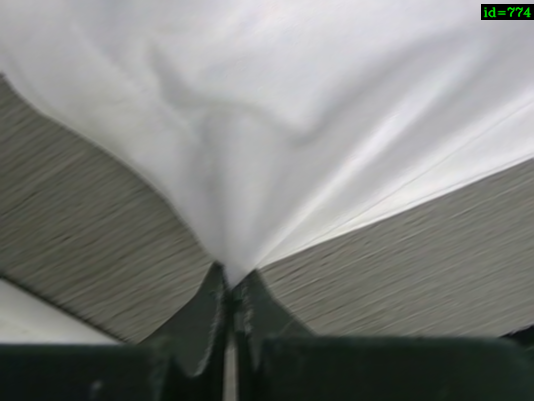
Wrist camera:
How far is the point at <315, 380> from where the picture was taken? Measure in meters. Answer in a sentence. Its depth is about 0.032 m.
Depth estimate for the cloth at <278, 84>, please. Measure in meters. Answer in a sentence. I'd say 0.130 m.
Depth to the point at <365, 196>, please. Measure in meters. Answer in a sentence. Its depth is about 0.151 m.
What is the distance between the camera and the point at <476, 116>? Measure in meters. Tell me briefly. Roughly 0.142 m.
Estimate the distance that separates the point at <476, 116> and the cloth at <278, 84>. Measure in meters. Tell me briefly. About 0.063 m.
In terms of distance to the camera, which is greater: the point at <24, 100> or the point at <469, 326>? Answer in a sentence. The farther one is the point at <469, 326>.
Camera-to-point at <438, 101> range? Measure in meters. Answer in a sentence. It's roughly 0.138 m from the lens.
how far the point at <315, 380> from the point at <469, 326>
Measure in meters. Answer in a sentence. I'd say 0.225 m.
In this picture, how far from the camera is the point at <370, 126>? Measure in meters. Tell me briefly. 0.138 m or so.
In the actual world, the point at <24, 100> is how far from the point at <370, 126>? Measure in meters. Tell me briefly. Roughly 0.100 m.
